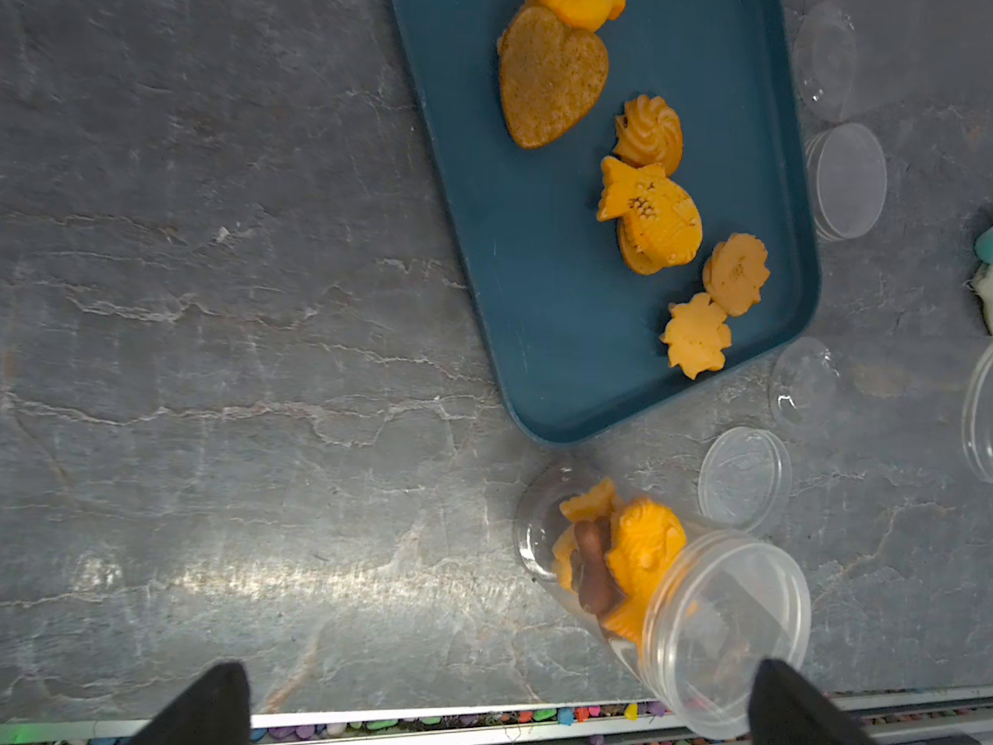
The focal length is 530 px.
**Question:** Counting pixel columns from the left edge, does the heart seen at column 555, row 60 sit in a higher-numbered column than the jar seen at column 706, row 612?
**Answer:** no

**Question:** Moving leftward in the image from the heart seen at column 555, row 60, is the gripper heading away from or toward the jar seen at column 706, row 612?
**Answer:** away from

